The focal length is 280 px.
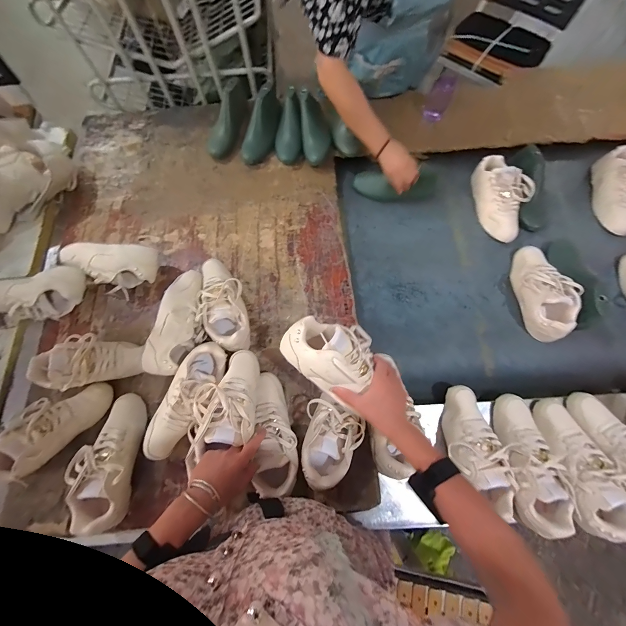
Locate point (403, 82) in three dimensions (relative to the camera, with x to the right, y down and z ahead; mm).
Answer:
(292, -744, 918)

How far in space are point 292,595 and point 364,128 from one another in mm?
959

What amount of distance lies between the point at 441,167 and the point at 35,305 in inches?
47.14

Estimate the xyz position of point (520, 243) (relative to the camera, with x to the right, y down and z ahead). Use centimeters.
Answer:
(63.1, -21.0, 86.4)

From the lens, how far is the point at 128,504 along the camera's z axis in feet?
1.931

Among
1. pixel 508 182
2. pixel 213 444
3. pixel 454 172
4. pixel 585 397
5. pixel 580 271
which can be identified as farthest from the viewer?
pixel 454 172

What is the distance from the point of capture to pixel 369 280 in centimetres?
81.8

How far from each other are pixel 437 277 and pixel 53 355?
97.0 cm

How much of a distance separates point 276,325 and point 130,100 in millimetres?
1179

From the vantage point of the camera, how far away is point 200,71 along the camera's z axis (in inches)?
38.60

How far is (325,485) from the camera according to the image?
0.539 metres

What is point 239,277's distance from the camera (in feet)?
2.565

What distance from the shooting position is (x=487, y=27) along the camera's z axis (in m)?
1.341

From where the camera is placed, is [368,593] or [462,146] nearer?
[368,593]

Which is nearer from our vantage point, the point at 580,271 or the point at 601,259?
the point at 580,271

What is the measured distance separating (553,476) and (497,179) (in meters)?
0.766

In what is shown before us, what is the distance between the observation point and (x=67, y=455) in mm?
652

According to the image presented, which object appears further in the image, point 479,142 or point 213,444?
point 479,142

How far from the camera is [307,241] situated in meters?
0.816

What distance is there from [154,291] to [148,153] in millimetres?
515

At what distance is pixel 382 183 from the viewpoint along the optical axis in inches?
34.19

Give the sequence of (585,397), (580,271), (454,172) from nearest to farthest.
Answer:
(585,397) → (580,271) → (454,172)

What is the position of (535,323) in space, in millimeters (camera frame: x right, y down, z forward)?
(579, 27, 741)
